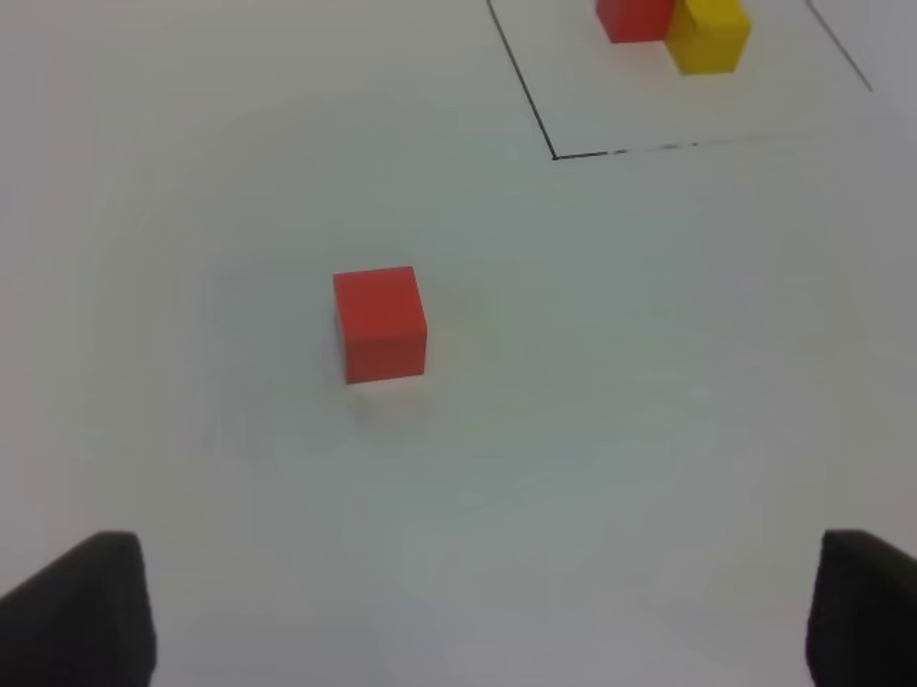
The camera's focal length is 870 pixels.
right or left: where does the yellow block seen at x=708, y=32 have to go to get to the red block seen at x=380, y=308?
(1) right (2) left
(2) left

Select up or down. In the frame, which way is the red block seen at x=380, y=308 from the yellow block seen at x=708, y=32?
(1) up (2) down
(2) down

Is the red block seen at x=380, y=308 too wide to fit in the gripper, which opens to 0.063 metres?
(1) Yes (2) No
(2) No

